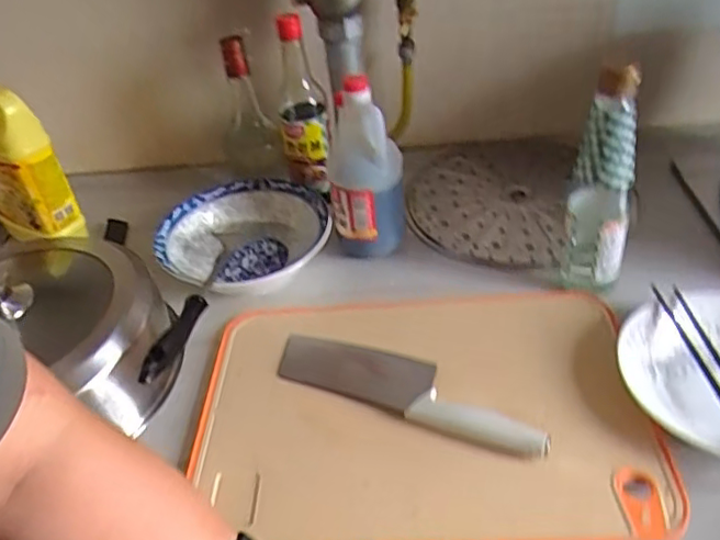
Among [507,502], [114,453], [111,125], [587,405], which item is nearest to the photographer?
[114,453]

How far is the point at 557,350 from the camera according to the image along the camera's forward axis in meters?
0.678

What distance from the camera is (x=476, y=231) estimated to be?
2.811 feet

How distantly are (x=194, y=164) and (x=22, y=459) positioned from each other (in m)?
0.746

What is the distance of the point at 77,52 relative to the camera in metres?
0.926

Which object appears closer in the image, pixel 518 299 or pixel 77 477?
pixel 77 477

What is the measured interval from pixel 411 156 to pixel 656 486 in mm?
605

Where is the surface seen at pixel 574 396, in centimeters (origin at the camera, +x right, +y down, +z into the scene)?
(21.1, 12.4, 64.2)

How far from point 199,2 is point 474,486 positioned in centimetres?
67.7

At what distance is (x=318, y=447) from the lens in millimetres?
616

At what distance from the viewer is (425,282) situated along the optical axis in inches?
32.03

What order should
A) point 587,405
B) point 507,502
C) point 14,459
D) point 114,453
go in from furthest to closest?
point 587,405, point 507,502, point 114,453, point 14,459

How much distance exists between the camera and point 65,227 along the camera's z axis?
2.826ft

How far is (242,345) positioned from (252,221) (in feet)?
0.677

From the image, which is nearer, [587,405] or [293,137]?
[587,405]

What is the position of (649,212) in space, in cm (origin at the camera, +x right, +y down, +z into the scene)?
(44.4, -8.9, 100.5)

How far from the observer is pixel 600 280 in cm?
72.9

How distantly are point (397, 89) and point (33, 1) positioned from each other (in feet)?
1.693

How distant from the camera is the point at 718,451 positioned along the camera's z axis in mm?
542

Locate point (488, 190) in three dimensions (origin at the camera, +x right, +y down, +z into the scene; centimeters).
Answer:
(18.3, -11.3, 92.7)

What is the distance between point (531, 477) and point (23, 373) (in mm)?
410

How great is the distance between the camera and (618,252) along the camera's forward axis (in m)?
0.696

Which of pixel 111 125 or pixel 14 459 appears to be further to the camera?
pixel 111 125
